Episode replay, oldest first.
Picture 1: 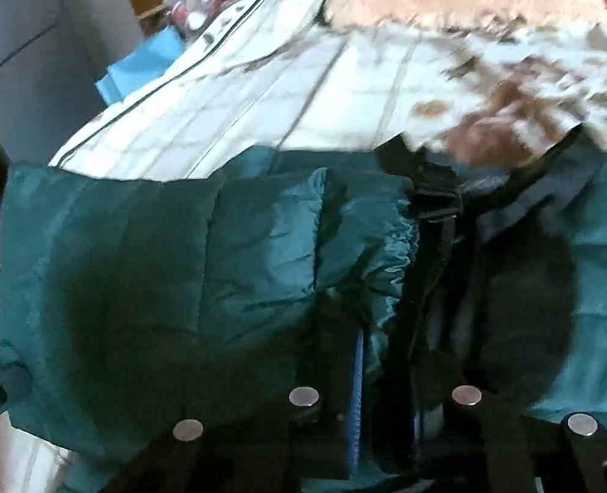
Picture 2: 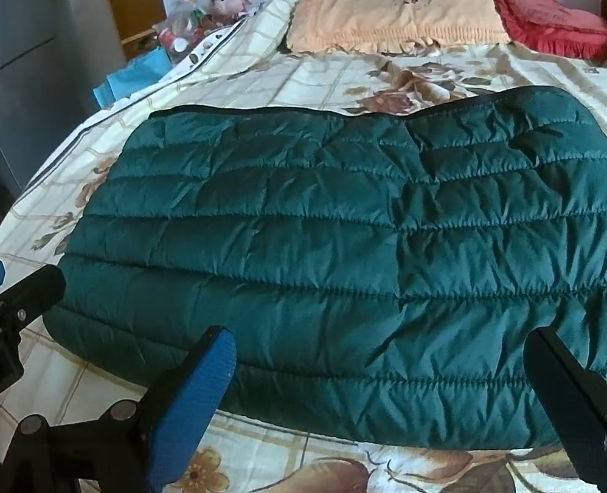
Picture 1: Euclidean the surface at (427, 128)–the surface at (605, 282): 9.0 in
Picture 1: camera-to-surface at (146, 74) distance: 34.5 in
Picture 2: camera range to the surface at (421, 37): 34.6 in
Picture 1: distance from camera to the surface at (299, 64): 21.7 in
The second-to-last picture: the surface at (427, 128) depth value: 13.0 in
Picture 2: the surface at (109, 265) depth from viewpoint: 10.0 in
